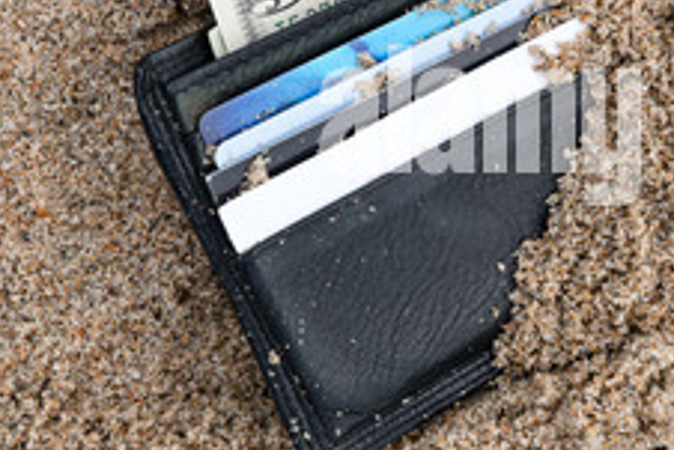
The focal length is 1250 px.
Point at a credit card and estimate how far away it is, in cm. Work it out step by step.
Location: (392, 141)
Endpoints: (228, 233), (583, 28)
Apparent span = sqrt((583 - 228)**2 + (233 - 28)**2) = 410 px
Real span ~ 8.4 cm
Depth = focal length * real span / apparent span = 1250 * 8.4 / 410 = 25.6 cm
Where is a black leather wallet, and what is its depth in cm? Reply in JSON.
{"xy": [374, 248], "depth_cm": 25.9}
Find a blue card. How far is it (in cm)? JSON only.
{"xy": [359, 55], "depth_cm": 26.3}
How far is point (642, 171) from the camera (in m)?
0.261
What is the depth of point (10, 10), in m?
0.281
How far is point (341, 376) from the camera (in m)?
0.263
